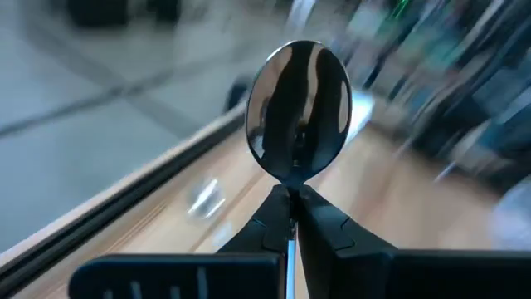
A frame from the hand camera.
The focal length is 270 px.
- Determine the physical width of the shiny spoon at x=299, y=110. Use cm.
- 4.4 cm
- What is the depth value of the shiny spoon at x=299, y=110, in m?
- 0.094 m
